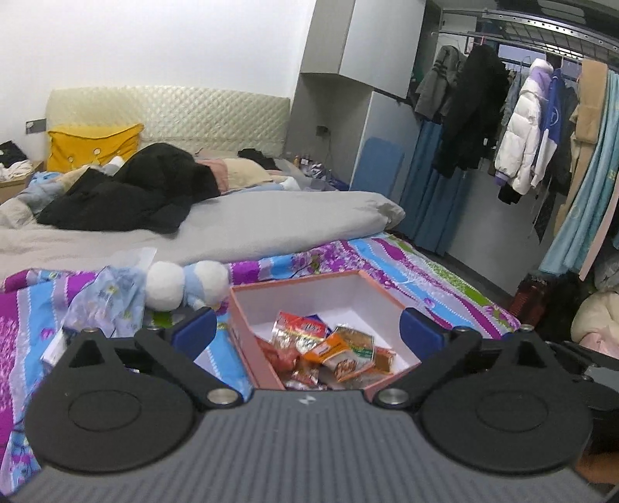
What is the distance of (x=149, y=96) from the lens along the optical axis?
1.478 m

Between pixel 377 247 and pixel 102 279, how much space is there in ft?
3.089

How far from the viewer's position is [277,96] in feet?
6.664

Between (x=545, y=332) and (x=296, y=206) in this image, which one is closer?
(x=296, y=206)

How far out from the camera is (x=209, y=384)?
6.4 cm

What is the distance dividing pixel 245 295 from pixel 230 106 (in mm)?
1686

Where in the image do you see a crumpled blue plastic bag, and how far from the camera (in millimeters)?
(105, 298), 477 millimeters

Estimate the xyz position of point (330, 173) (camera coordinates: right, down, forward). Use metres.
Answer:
(0.174, -0.567, 2.304)

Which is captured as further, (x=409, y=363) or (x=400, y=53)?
(x=400, y=53)

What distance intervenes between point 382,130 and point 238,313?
203.1 cm

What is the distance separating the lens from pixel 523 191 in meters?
1.072

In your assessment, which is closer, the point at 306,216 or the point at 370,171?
the point at 306,216

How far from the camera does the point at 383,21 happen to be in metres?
1.579

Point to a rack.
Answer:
(540, 44)

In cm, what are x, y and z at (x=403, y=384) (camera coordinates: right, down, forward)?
(2.4, 3.6, 6.5)

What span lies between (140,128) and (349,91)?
61.52 inches

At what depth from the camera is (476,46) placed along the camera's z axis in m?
1.133

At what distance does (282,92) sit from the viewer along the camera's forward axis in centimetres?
204.1

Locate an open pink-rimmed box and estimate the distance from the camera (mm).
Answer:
[298, 281], 632 mm

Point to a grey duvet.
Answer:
(252, 221)

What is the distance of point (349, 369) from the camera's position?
0.470 m
